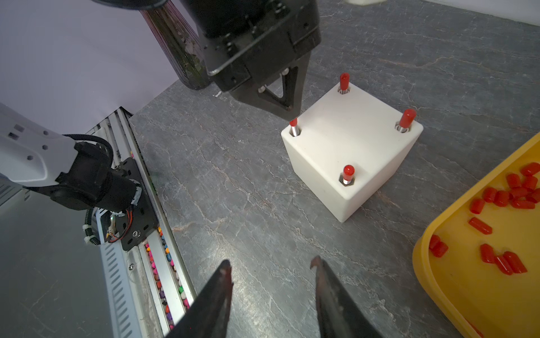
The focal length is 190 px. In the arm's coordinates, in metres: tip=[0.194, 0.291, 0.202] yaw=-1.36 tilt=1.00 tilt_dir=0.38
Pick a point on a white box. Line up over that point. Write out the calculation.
White box: pixel (349, 133)
Where the gripper would land: (308, 277)
Error right in the picture: about 0.066 m
Error up in the picture: about 0.129 m
Picture right, in the arm's axes = (cos(yaw), sin(yaw)) = (cos(-1.36), sin(-1.36)) = (0.209, -0.978)
Picture up, in the arm's axes = (-sin(yaw), cos(yaw)) = (0.978, 0.209)
Move = error right * picture right + error up * picture up = 0.066 * (0.209, -0.978) + 0.129 * (0.978, 0.209) = (0.140, -0.038) m
Goal = tip + move = (0.194, 0.291) + (0.140, -0.038) = (0.334, 0.253) m
Distance to move = sqrt(0.140^2 + (-0.038)^2) = 0.145 m
Already lined up (within 0.02 m)? 0.145 >= 0.02, so no
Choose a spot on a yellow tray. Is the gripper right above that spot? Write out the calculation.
Yellow tray: pixel (481, 296)
Where the gripper would land: (308, 277)
Error right in the picture: about 0.183 m
Error up in the picture: about -0.017 m
Picture right, in the arm's axes = (cos(yaw), sin(yaw)) = (cos(-1.36), sin(-1.36)) = (0.209, -0.978)
Picture up, in the arm's axes = (-sin(yaw), cos(yaw)) = (0.978, 0.209)
Move = error right * picture right + error up * picture up = 0.183 * (0.209, -0.978) + (-0.017) * (0.978, 0.209) = (0.022, -0.183) m
Goal = tip + move = (0.194, 0.291) + (0.022, -0.183) = (0.216, 0.108) m
Distance to move = sqrt(0.022^2 + (-0.183)^2) = 0.184 m
Lined up (within 0.02 m)? 0.184 >= 0.02, so no
